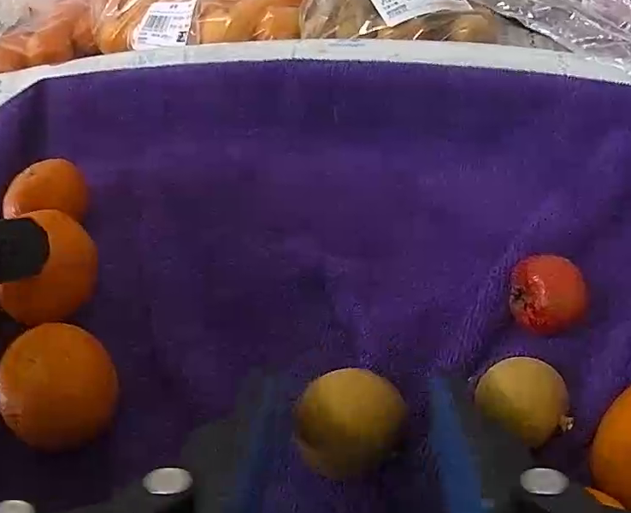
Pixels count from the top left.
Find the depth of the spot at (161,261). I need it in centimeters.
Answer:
19.0 cm
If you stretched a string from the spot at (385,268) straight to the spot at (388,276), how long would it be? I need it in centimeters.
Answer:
0.3 cm
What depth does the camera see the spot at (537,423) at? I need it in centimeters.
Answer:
11.2 cm
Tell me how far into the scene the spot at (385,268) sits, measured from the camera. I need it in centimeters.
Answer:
16.8 cm
